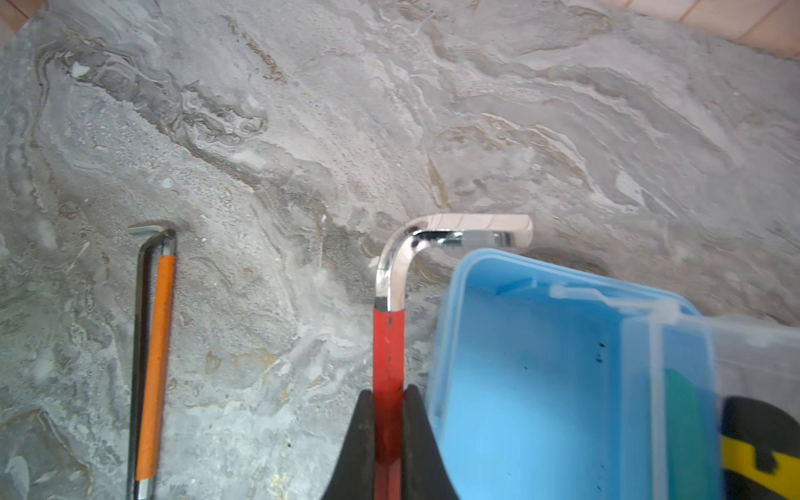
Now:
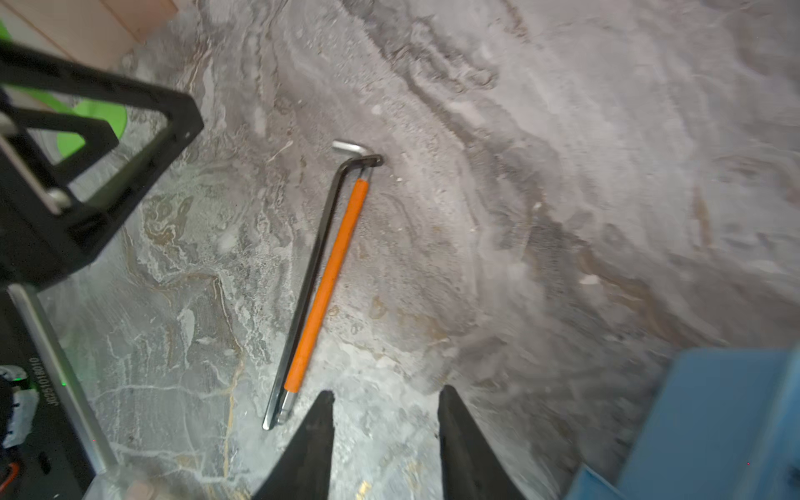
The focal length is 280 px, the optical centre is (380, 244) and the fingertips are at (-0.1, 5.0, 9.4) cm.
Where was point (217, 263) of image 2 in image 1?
[37, 395]
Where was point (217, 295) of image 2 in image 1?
[46, 426]
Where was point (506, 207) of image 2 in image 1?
[299, 228]
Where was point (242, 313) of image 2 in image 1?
[79, 431]
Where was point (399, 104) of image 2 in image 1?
[187, 171]
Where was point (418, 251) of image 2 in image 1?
[236, 296]
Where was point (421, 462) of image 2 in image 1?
[282, 474]
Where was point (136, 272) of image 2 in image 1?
out of view
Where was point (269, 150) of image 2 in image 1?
[66, 259]
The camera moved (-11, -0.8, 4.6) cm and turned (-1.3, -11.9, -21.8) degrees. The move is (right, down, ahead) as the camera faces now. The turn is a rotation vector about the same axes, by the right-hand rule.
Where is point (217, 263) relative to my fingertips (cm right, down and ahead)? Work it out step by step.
Same point in image 1: (37, 395)
Lens distortion: small
With the camera's turn undone = (37, 395) rotated by (1.3, 11.9, 21.8) degrees = (133, 258)
Disparity in x = 133 − 217 = -84 px
Pixels from centre = 133 − 380 = -247 px
Depth = (focal length × move right − pixels from centre × move ahead) ÷ disparity = (280 × (-11) − (-247) × 4.6) ÷ (-84) = (-3080 − (-1136.2)) ÷ (-84) = -1943.8 ÷ (-84) = 23.1 cm
Right of the camera ≈ -13.4 cm
Down from the camera ≈ 1.4 cm
Offset = (right, down, depth) − fingertips = (-13.4, 1.4, 23.1) − (-0.1, 5.0, 9.4) = (-13.3, -3.6, 13.7) cm
Between the fingers? no
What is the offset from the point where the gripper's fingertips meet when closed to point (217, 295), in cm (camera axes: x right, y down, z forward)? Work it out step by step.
Same point in image 1: (46, 426)
Lens distortion: small
With the camera's turn undone = (46, 426) rotated by (1.3, 11.9, 21.8) degrees = (131, 284)
Disparity in x = 131 − 217 = -86 px
Pixels from centre = 131 − 380 = -249 px
Depth = (focal length × move right − pixels from centre × move ahead) ÷ disparity = (280 × (-11) − (-249) × 4.6) ÷ (-86) = (-3080 − (-1145.4)) ÷ (-86) = -1934.6 ÷ (-86) = 22.5 cm
Right of the camera ≈ -13.1 cm
Down from the camera ≈ 3.8 cm
Offset = (right, down, depth) − fingertips = (-13.1, 3.8, 22.5) − (-0.1, 5.0, 9.4) = (-13.0, -1.2, 13.1) cm
Between the fingers? no
